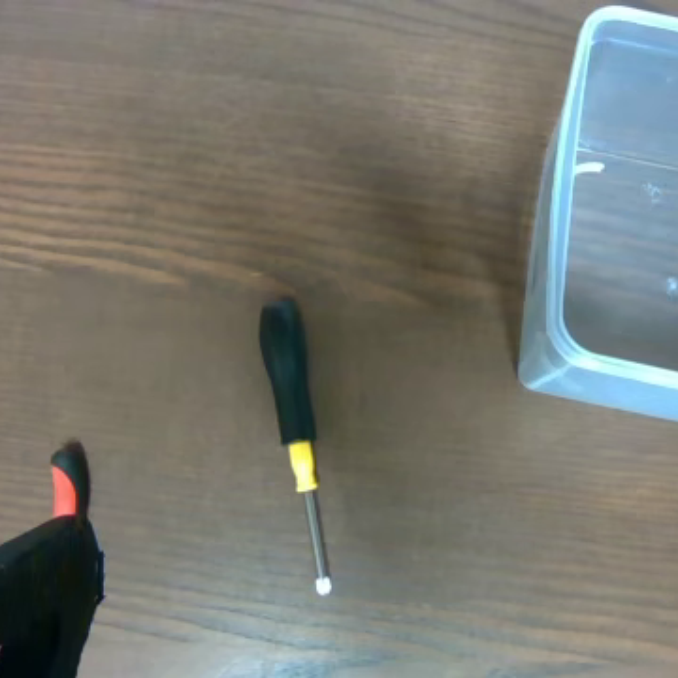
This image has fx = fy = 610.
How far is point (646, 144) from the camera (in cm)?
37.6
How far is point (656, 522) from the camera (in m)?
0.321
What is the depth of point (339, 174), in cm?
36.9
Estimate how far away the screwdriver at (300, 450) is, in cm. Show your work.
Physical span ~ 15.1 cm
Edges: (276, 301), (324, 593)
Apparent span = sqrt((324 - 276)**2 + (593 - 301)**2) = 296 px
Depth = focal length * physical span / apparent span = 610 * 15.1 / 296 = 31.1 cm
